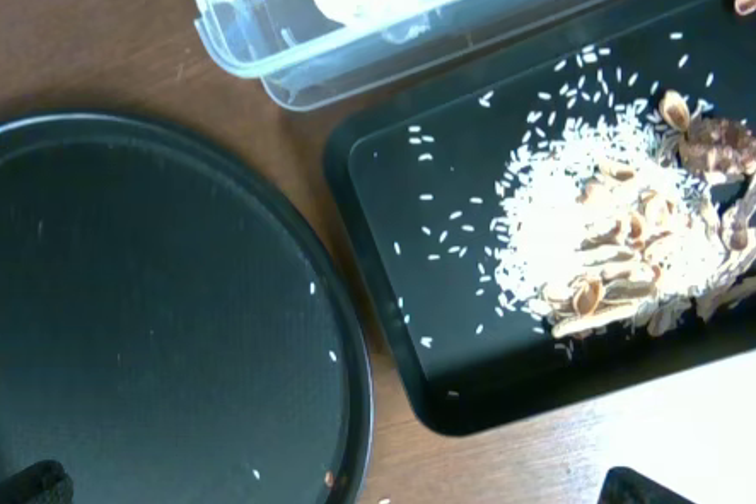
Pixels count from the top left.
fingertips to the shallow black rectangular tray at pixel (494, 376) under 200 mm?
nope

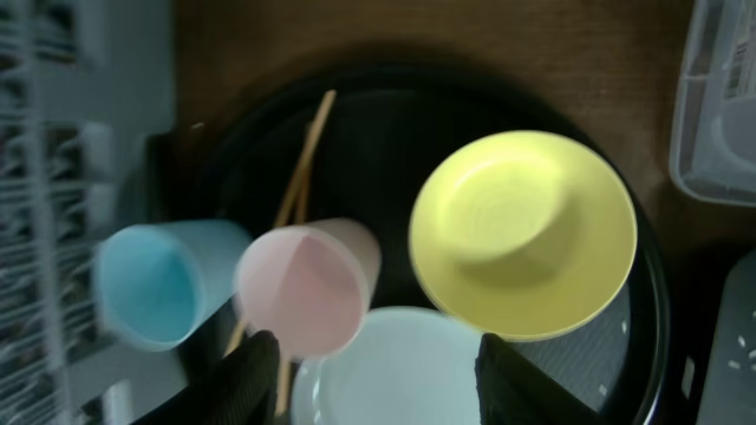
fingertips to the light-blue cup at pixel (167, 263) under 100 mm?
nope

